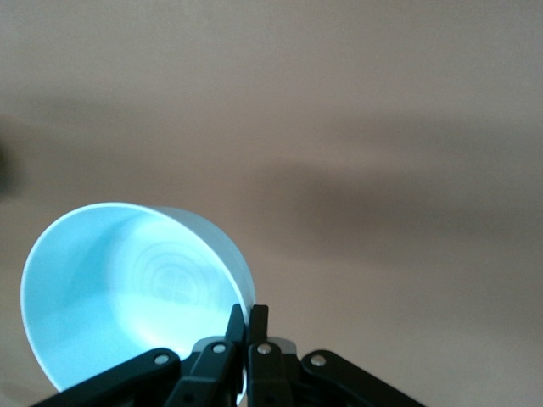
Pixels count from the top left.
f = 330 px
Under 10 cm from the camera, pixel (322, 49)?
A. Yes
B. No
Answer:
B
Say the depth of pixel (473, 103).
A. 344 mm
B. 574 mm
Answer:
A
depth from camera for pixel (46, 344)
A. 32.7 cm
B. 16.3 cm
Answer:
B
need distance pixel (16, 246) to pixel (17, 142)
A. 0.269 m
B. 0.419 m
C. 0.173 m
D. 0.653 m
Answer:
C
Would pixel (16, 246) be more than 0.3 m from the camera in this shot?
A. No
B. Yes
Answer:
B
